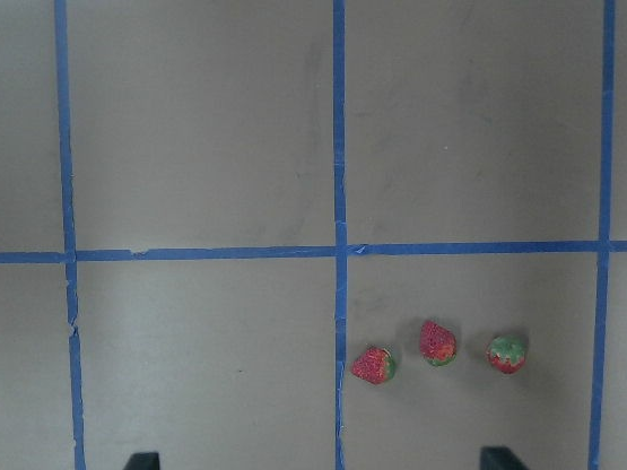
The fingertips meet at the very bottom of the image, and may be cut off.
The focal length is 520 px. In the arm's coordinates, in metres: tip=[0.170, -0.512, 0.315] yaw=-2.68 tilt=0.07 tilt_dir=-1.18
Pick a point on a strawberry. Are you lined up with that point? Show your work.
Strawberry: pixel (374, 366)
Spot straight below the gripper: (293, 326)
Error right in the image ≈ 0.069 m
Error up in the image ≈ -0.033 m
Image right, in the arm's axes = (cos(yaw), sin(yaw)) = (cos(-2.68), sin(-2.68)) = (-0.895, -0.445)
Image up, in the arm's axes = (-sin(yaw), cos(yaw)) = (0.445, -0.895)
Move = error right × image right + error up × image up = 0.069 × (-0.895, -0.445) + (-0.033) × (0.445, -0.895) = (-0.076, -0.001) m
New position = tip + move = (0.170, -0.512) + (-0.076, -0.001) = (0.094, -0.513) m
Distance to move = √((-0.076)² + (-0.001)²) = 0.076 m
Lined up (within 0.02 m)? 0.076 ≥ 0.02, so no
